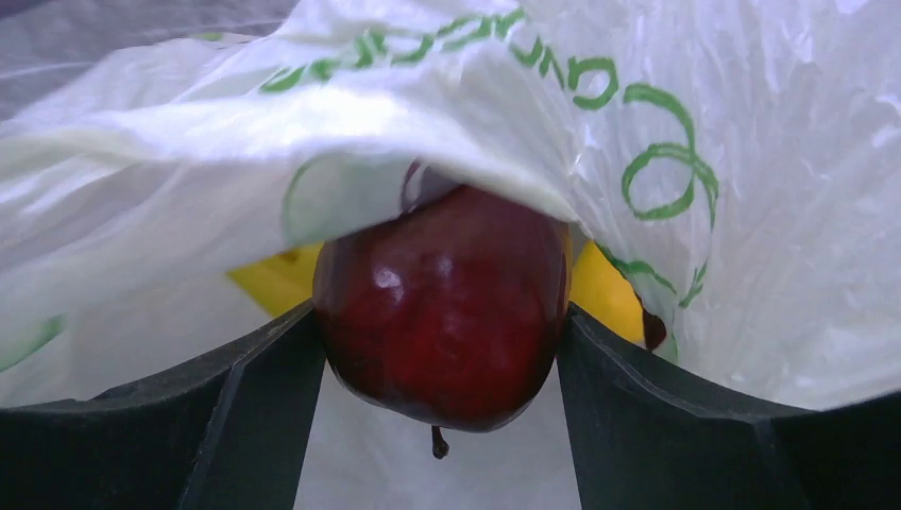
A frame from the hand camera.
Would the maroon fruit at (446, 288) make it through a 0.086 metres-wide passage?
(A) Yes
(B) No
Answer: A
